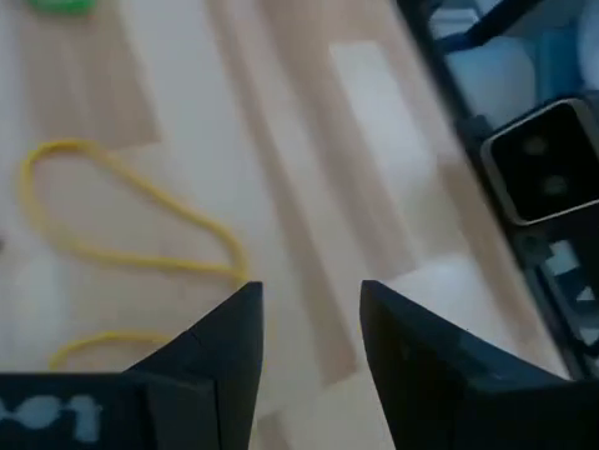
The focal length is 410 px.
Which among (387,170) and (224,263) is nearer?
(224,263)

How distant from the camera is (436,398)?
68 millimetres

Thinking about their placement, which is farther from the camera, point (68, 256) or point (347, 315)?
point (347, 315)

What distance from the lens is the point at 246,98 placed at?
16.7 centimetres

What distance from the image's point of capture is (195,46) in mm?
165

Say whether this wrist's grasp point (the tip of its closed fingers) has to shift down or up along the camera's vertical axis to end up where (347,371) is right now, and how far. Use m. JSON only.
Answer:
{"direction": "down", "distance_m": 0.033}

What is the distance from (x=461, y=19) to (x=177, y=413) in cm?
26.1

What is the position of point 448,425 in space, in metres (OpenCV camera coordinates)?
(0.024, 0.032, 0.065)

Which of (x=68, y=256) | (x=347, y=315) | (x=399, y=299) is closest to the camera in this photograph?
(x=399, y=299)

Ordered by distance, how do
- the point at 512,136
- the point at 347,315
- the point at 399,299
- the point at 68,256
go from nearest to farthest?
the point at 399,299 < the point at 68,256 < the point at 347,315 < the point at 512,136

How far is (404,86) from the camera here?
207mm

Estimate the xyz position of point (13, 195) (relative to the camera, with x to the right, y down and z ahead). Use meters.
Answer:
(-0.090, -0.009, 0.121)

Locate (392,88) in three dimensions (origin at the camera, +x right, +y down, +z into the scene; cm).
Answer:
(4.6, -6.8, 20.3)

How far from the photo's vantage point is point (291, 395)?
0.136 metres

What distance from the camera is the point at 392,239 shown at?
17.3 centimetres

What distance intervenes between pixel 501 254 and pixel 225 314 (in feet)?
0.519

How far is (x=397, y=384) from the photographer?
0.274ft

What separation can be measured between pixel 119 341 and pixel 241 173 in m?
0.073

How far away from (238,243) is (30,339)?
7.0 centimetres

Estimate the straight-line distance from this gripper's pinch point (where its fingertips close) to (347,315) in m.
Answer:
0.048

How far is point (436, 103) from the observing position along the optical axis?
0.696 feet

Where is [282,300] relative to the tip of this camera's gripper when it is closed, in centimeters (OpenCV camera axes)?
(-1.1, 0.7, 3.5)

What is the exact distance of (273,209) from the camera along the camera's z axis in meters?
0.155

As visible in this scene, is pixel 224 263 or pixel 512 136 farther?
pixel 512 136

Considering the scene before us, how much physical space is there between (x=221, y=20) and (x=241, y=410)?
0.529 feet

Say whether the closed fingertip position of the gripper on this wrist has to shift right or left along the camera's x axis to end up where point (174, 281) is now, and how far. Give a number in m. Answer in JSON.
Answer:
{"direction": "left", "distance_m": 0.047}

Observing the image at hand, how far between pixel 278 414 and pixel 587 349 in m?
0.153
